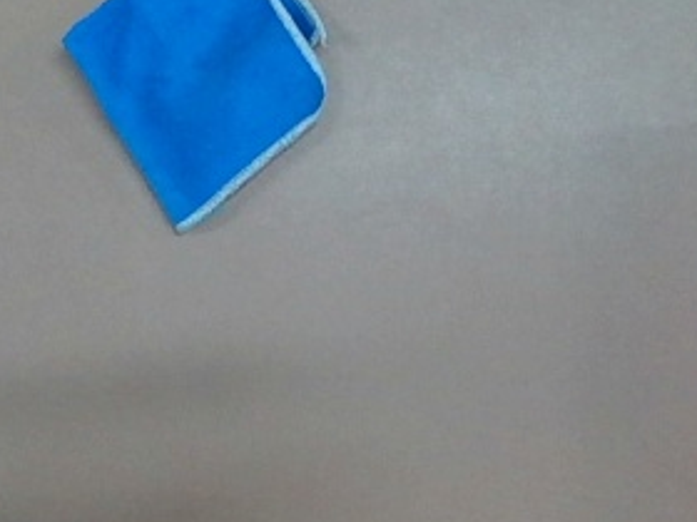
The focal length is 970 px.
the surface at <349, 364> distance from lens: 62 cm
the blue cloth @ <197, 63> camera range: 59 cm
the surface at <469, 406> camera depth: 62 cm
